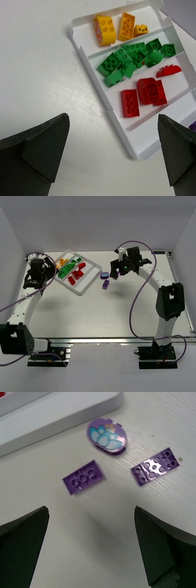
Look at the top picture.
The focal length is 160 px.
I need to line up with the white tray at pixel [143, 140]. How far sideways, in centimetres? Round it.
6 to the right
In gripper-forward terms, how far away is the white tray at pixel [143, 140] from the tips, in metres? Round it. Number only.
0.09
